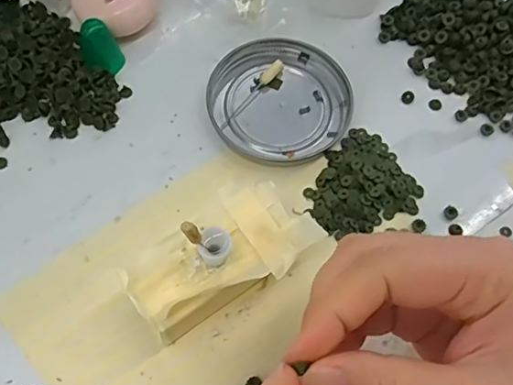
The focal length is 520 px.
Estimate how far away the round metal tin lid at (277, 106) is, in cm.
29.2
